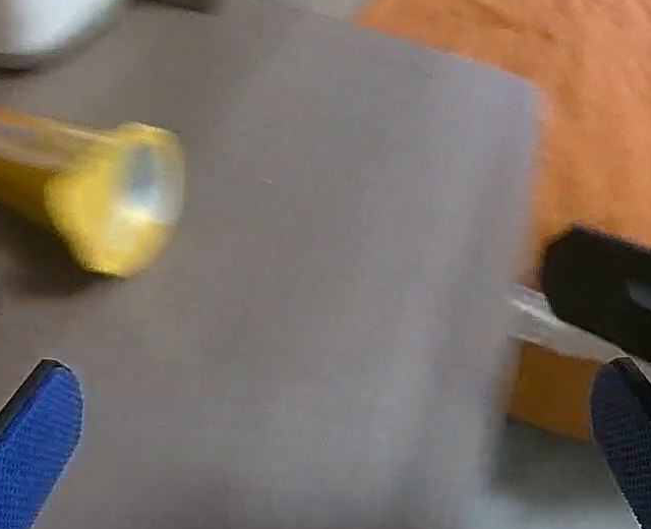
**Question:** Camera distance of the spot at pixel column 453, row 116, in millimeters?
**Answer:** approximately 325 mm

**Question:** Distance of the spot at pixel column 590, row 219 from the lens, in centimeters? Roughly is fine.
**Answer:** approximately 68 cm

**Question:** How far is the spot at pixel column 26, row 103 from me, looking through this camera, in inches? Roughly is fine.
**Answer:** approximately 12 in

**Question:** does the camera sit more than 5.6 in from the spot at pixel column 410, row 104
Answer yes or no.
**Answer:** yes

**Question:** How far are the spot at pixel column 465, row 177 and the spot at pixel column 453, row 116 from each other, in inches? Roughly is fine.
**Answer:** approximately 2 in

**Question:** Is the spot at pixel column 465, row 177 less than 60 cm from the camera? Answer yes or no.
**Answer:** yes

